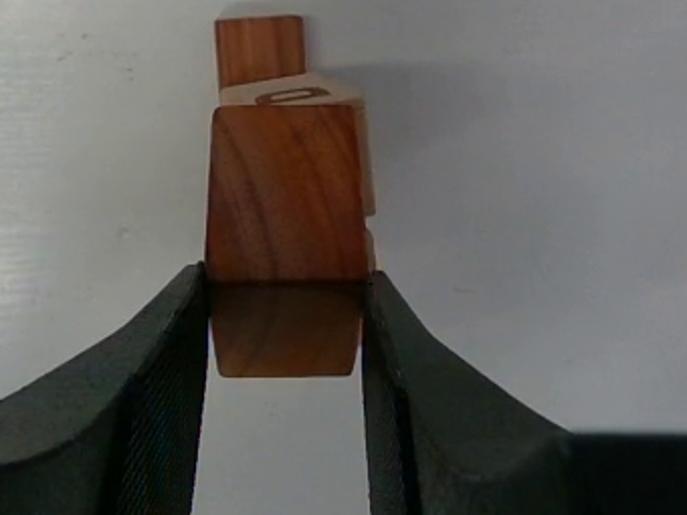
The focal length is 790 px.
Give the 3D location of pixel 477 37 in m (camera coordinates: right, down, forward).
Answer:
(0.050, -0.082, 0.291)

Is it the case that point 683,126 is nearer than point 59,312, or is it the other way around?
point 59,312

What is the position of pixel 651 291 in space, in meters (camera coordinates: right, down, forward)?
(0.131, 0.014, 0.344)

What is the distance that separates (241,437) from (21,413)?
24mm

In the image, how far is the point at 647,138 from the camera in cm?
31.9

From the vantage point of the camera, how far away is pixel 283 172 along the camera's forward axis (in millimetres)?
153

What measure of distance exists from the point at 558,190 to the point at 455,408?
24.7cm

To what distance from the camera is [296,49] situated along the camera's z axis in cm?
26.5

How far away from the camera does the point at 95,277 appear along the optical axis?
0.957ft

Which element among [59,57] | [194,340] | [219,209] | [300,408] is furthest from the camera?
[59,57]

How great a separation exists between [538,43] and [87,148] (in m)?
0.17

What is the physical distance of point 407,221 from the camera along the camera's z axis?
1.016 feet

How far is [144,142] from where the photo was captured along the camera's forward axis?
0.28 meters

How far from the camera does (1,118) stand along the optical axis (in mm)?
266

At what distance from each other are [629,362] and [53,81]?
10.37 inches

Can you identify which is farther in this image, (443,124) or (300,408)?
(443,124)

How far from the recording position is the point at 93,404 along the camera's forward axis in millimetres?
84

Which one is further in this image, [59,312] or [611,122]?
[611,122]

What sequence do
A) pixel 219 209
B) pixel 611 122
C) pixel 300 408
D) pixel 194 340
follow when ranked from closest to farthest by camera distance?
1. pixel 300 408
2. pixel 194 340
3. pixel 219 209
4. pixel 611 122

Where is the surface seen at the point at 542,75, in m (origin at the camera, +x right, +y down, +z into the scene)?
(0.076, -0.070, 0.301)

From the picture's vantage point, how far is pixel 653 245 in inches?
13.24

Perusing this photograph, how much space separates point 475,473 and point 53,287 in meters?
0.28

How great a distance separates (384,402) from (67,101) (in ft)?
0.72
